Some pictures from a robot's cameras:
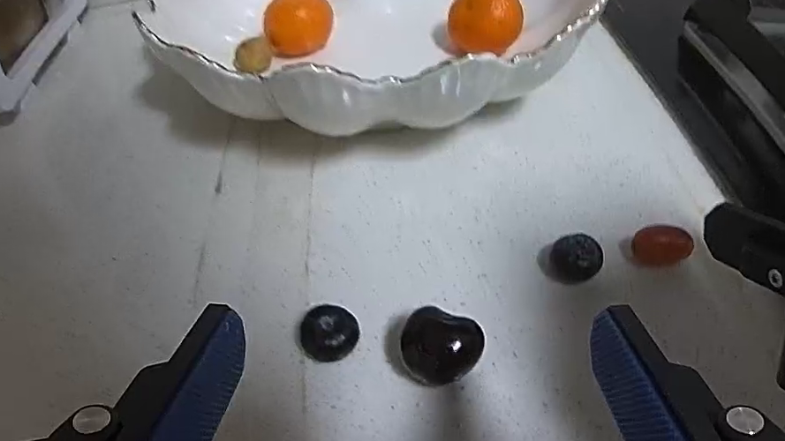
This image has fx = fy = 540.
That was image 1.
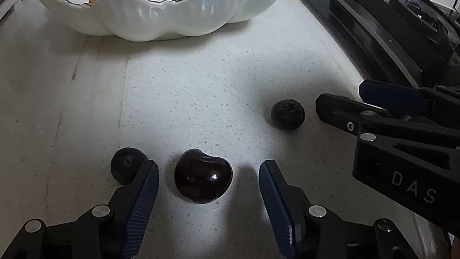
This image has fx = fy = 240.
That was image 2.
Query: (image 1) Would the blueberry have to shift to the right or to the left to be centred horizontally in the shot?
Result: left
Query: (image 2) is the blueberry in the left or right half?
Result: left
